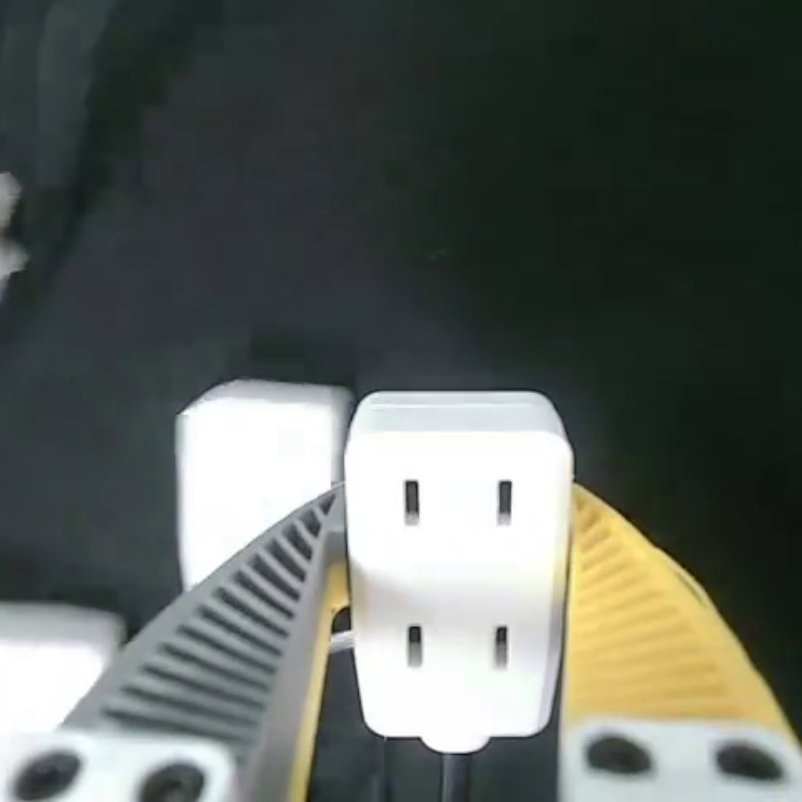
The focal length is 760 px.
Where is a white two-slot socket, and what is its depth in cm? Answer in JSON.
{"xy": [458, 477], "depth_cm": 11.1}
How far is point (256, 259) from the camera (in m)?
0.165
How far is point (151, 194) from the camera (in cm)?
16.3
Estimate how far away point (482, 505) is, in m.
0.111
